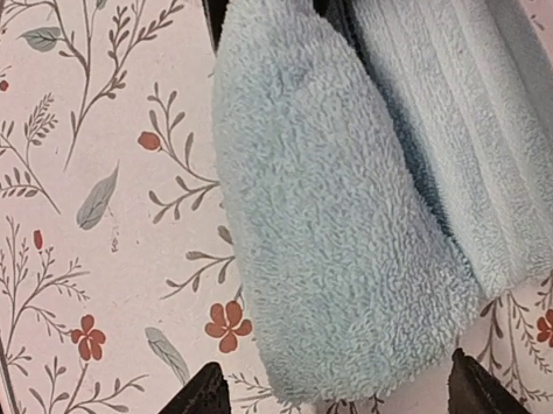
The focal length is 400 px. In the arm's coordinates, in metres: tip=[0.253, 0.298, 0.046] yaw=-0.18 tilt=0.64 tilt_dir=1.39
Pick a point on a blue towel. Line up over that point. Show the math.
Blue towel: pixel (368, 211)
Going straight down, the gripper lands at: (339, 380)
Gap right in the image ≈ 0.007 m
Gap up in the image ≈ 0.043 m
Image right, in the arm's axes = (cos(yaw), sin(yaw)) = (cos(-0.18), sin(-0.18)) = (0.984, -0.179)
Image up, in the arm's axes = (-sin(yaw), cos(yaw)) = (0.179, 0.984)
Move = gap right × image right + gap up × image up = 0.007 × (0.984, -0.179) + 0.043 × (0.179, 0.984) = (0.015, 0.041) m
Goal = tip + move = (0.253, 0.298) + (0.015, 0.041) = (0.268, 0.339) m
Length of the move = √(0.015² + 0.041²) = 0.044 m
Already lined up (within 0.02 m)? 0.044 ≥ 0.02, so no
